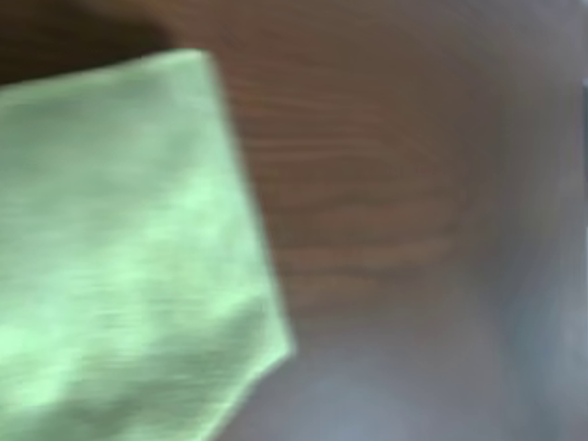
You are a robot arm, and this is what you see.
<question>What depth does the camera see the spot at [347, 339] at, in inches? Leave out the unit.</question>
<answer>14.1</answer>
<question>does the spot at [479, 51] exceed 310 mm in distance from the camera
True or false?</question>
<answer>True</answer>
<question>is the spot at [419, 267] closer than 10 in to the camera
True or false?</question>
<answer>False</answer>
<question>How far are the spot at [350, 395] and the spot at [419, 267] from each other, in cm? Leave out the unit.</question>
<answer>12.5</answer>
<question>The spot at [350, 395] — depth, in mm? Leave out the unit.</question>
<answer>359</answer>
